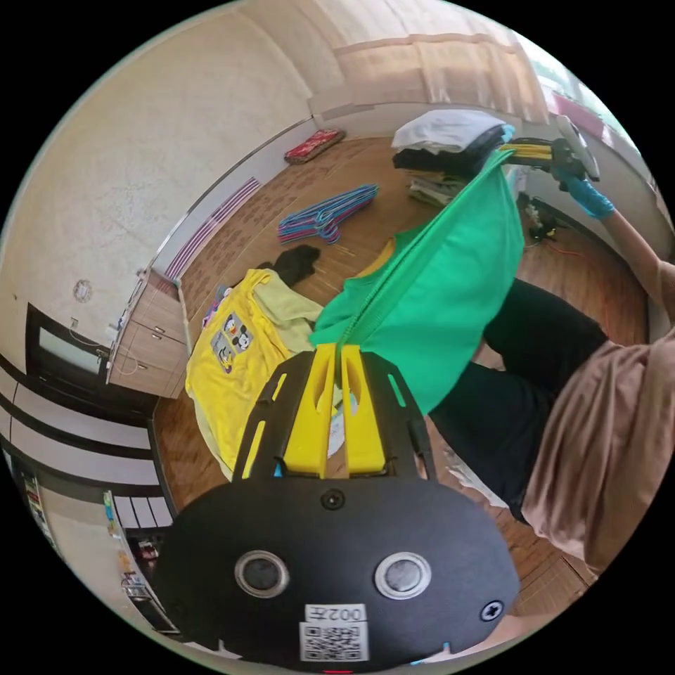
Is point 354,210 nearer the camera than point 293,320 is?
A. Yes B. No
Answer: B
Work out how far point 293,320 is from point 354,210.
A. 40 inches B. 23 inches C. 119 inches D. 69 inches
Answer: B
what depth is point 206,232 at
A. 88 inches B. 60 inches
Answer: B
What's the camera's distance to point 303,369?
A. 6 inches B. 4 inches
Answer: B
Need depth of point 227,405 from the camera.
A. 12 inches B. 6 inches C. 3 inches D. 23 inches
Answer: D
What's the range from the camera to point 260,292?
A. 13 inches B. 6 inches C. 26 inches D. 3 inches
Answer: C
